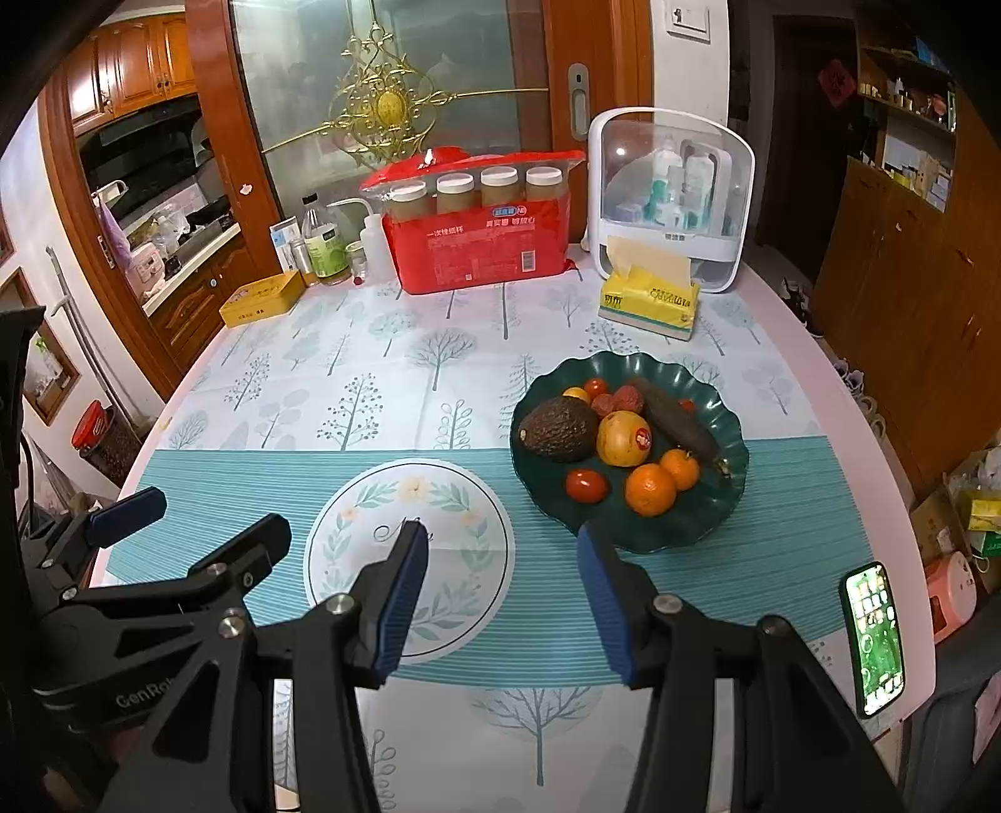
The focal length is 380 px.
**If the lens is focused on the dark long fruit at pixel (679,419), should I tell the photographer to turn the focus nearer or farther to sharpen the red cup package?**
Farther

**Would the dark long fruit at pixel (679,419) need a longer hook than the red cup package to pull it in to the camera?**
No

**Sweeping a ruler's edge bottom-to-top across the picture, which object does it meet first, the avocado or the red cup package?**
The avocado

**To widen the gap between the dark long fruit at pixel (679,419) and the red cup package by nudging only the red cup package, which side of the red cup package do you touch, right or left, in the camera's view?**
Right

